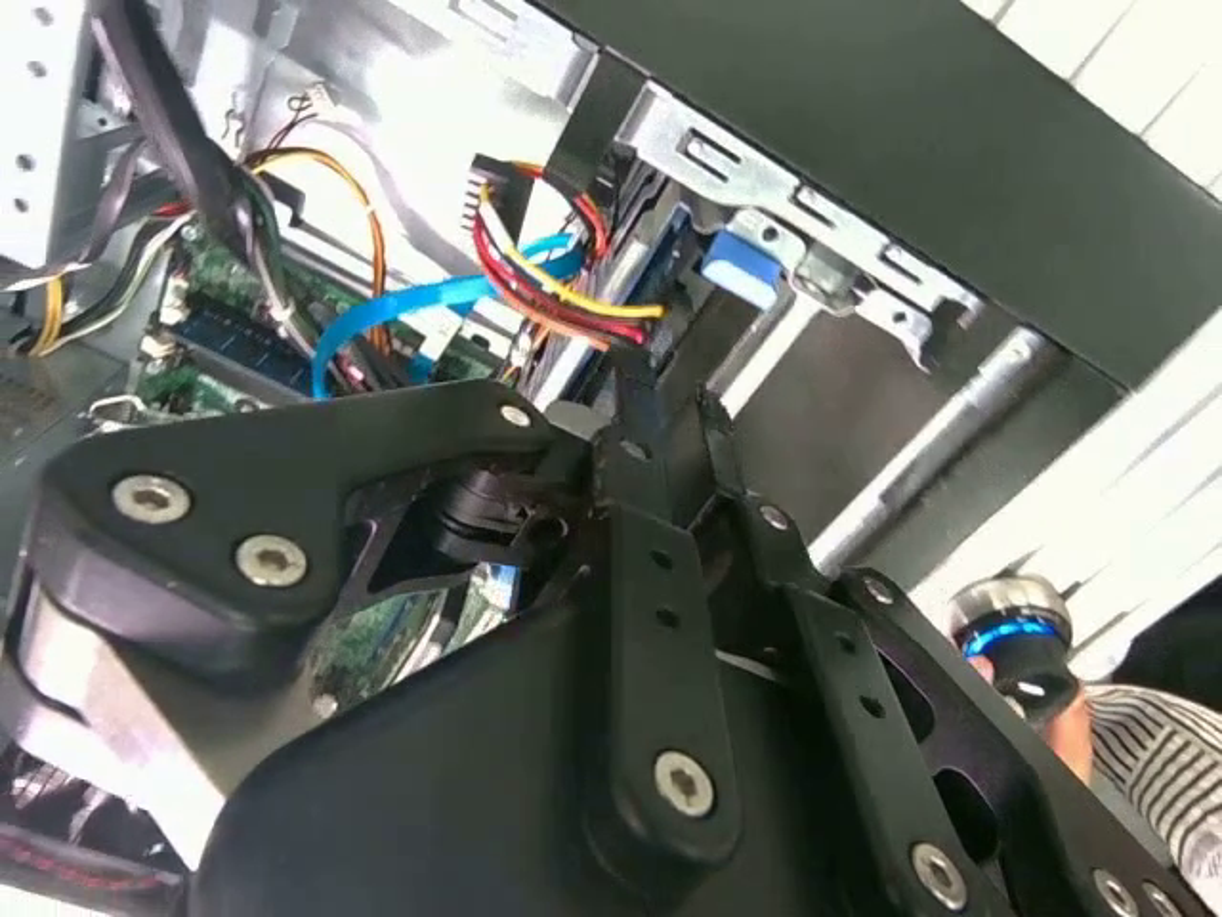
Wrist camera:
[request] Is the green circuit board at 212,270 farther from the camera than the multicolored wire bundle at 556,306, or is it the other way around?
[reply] The green circuit board
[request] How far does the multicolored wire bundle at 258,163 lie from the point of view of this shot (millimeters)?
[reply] 291 mm
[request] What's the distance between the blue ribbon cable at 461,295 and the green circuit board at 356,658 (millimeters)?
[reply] 299 mm
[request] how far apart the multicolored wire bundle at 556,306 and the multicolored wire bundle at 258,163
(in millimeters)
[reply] 186 mm
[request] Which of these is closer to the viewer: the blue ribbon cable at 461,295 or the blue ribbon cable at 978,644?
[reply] The blue ribbon cable at 461,295
